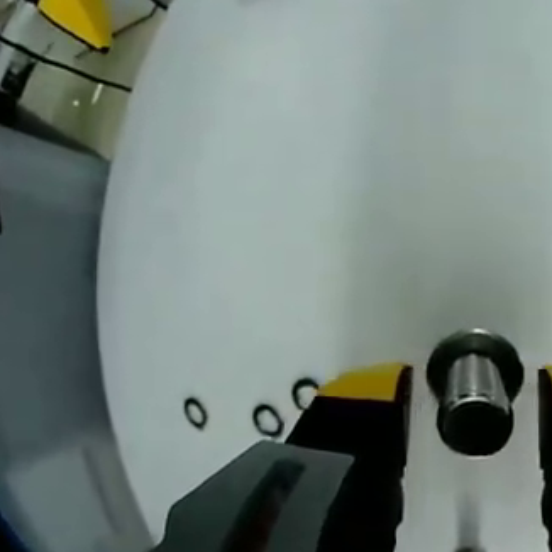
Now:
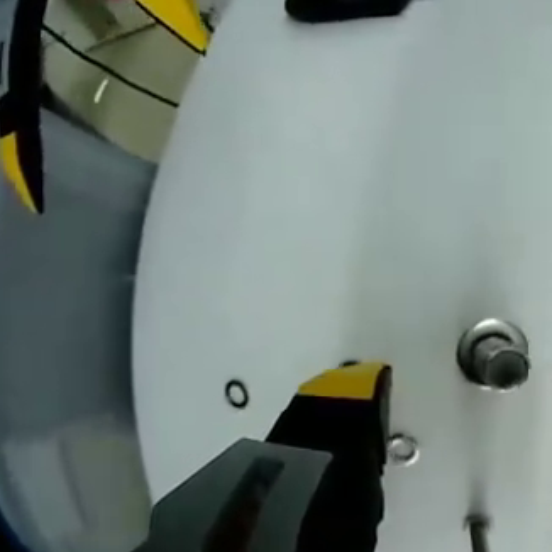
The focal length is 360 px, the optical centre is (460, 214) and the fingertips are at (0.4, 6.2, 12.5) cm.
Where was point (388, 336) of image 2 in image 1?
[375, 341]
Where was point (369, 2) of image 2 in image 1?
out of view
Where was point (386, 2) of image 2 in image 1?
out of view
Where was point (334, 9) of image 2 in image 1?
out of view
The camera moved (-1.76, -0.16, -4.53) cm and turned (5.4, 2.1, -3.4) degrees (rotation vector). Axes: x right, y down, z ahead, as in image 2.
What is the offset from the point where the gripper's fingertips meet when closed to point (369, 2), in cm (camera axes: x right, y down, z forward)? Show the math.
Match in image 1: out of view, so can't triangulate
Estimated depth ≈ 23.6 cm
Right of the camera ≈ -7.0 cm
Down from the camera ≈ -16.3 cm
From the fingertips = (right, down, depth) - fingertips = (-7.0, -16.3, 23.6) - (0.4, 6.2, 12.5) = (-7.4, -22.5, 11.1) cm
If I closed now, would that point be between the fingertips? no
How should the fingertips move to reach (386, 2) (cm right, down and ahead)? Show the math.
Match in image 1: out of view, so can't triangulate
Estimated depth ≈ 23.9 cm
Right of the camera ≈ -5.7 cm
Down from the camera ≈ -16.4 cm
From the fingertips = (right, down, depth) - fingertips = (-5.7, -16.4, 23.9) - (0.4, 6.2, 12.5) = (-6.1, -22.6, 11.4) cm
If I closed now, would that point be between the fingertips? no
